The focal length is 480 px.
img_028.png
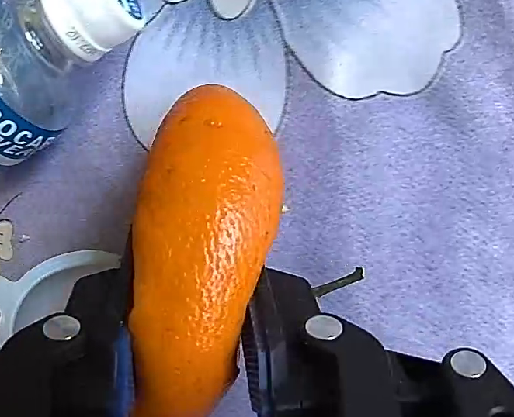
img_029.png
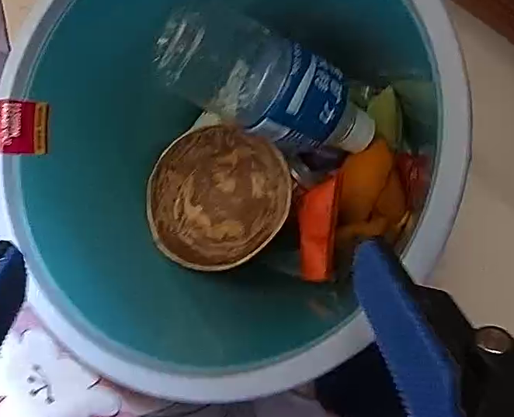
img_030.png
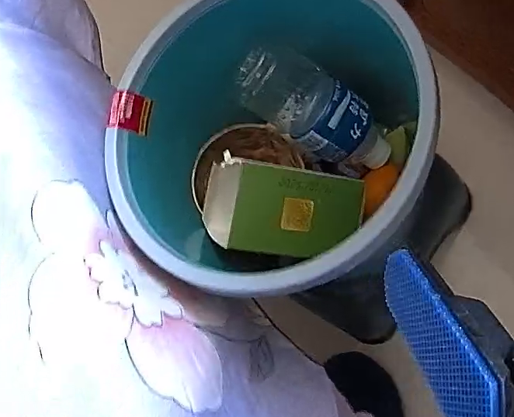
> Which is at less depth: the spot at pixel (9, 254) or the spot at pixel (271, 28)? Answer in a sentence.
Checking the spot at pixel (9, 254) against the spot at pixel (271, 28), the one with less depth is the spot at pixel (9, 254).
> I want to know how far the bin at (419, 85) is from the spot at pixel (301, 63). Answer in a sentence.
The distance separating the bin at (419, 85) and the spot at pixel (301, 63) is roughly 14.0 cm.
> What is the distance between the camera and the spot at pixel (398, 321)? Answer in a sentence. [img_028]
The spot at pixel (398, 321) sits 12.8 cm from the camera.
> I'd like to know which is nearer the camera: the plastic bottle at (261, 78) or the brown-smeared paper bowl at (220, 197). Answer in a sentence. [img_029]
Depth-wise, of the plastic bottle at (261, 78) and the brown-smeared paper bowl at (220, 197), the nearer is the plastic bottle.
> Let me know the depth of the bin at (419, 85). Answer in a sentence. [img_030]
From the lens, the bin at (419, 85) is about 26.1 cm away.
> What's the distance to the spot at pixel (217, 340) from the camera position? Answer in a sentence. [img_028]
Measured from the camera, the spot at pixel (217, 340) is 9.0 cm away.
